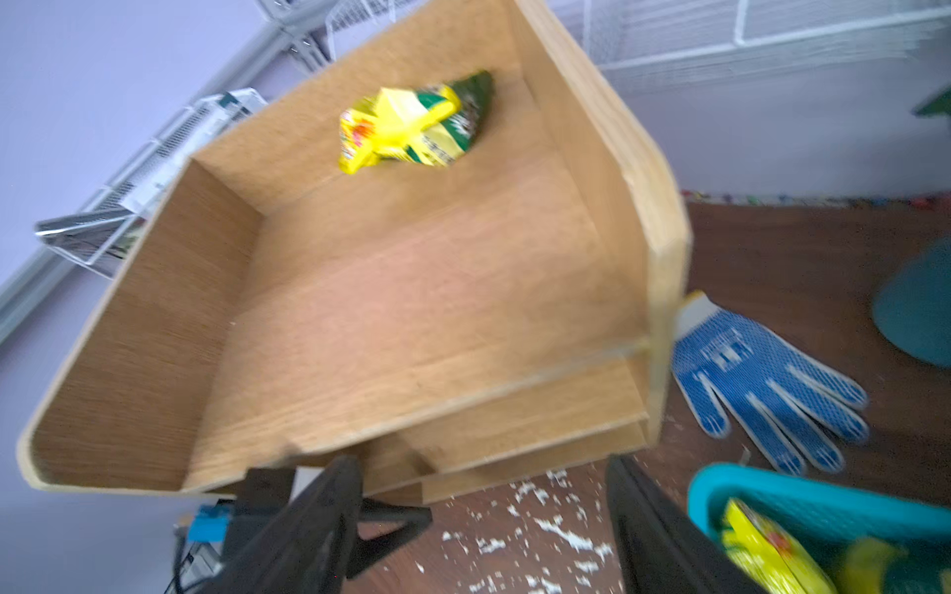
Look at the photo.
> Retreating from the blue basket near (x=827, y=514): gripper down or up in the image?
Up
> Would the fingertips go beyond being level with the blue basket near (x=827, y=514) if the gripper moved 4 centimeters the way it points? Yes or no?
No
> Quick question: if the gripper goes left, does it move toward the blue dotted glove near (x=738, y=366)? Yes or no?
No
